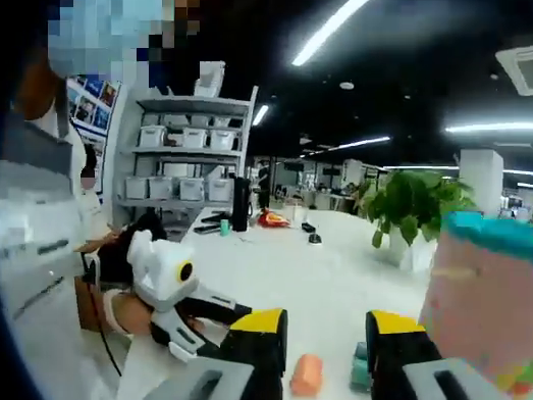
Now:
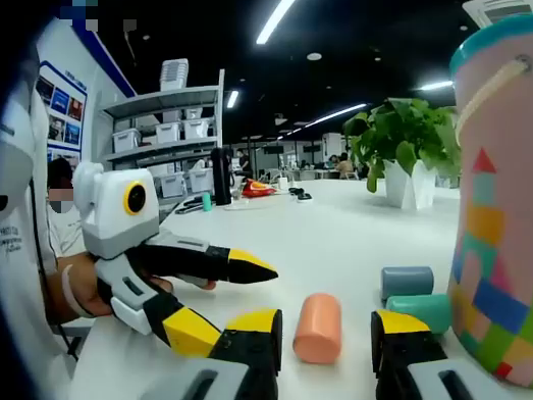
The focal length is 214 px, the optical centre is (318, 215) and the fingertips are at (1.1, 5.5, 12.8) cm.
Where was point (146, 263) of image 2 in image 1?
[185, 310]
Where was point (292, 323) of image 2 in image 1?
[290, 368]
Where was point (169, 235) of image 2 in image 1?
[205, 289]
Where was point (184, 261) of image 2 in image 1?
[216, 311]
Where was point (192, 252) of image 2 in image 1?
[223, 308]
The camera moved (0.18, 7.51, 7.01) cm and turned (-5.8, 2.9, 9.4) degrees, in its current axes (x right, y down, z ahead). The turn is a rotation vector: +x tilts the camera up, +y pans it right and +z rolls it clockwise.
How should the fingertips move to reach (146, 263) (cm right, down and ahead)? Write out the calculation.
Same point in image 1: (185, 310)
Lens distortion: too large to triangulate
Depth ≈ 14.6 cm
Right of the camera ≈ -15.9 cm
Down from the camera ≈ 4.4 cm
From the fingertips = (right, down, depth) - fingertips = (-15.9, 4.4, 14.6) - (1.1, 5.5, 12.8) = (-17.0, -1.1, 1.8) cm
Between the fingers? no
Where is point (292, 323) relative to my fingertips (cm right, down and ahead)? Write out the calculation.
Same point in image 1: (290, 368)
Lens distortion: too large to triangulate
Depth ≈ 15.2 cm
Right of the camera ≈ -2.0 cm
Down from the camera ≈ 8.5 cm
From the fingertips = (right, down, depth) - fingertips = (-2.0, 8.5, 15.2) - (1.1, 5.5, 12.8) = (-3.1, 3.0, 2.4) cm
Between the fingers? no
